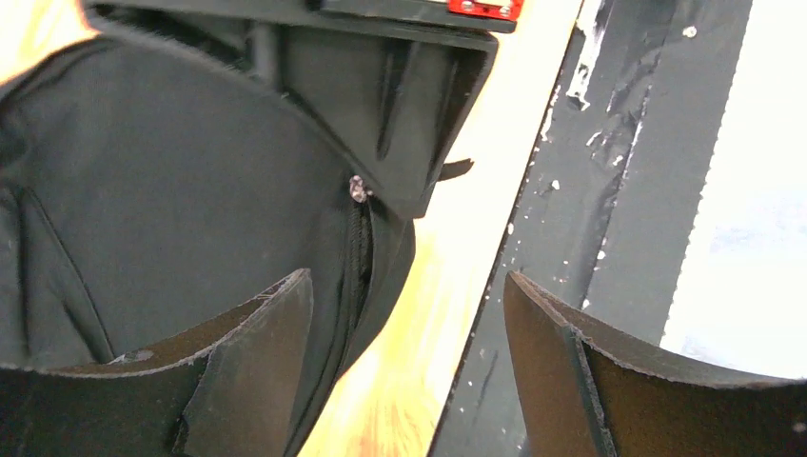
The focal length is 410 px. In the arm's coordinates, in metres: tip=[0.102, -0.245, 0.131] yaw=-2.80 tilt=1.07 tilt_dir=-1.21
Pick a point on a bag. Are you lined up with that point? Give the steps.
Bag: pixel (194, 183)
Spot straight below the gripper: (411, 291)
Offset right in the image: about -0.149 m
Offset up in the image: about 0.070 m
Image right, in the arm's axes = (cos(yaw), sin(yaw)) = (cos(-2.80), sin(-2.80)) = (-0.942, -0.335)
Image up, in the arm's axes = (-sin(yaw), cos(yaw)) = (0.335, -0.942)
Move = offset right * image right + offset up * image up = -0.149 * (-0.942, -0.335) + 0.070 * (0.335, -0.942) = (0.164, -0.016) m
New position = tip + move = (0.102, -0.245) + (0.164, -0.016) = (0.266, -0.261) m
Length of the move = sqrt(0.164^2 + (-0.016)^2) = 0.165 m
Lined up (within 0.02 m)? 0.165 >= 0.02, so no
